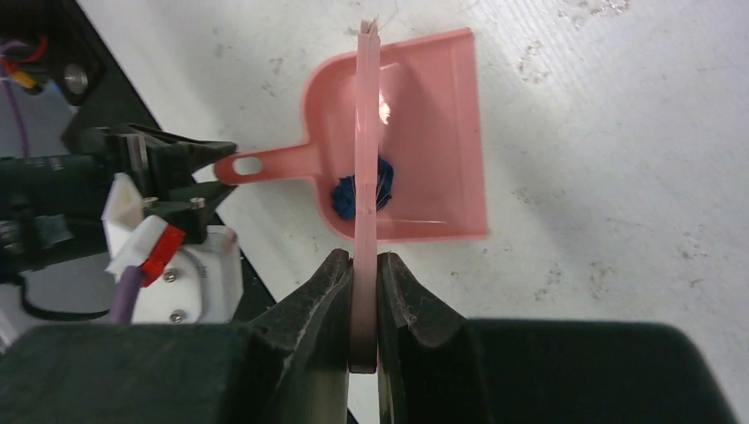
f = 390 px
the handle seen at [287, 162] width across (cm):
2.4
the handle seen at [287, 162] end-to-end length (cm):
8.2
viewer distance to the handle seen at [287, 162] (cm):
31.2
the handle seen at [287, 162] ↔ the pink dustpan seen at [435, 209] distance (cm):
12.5
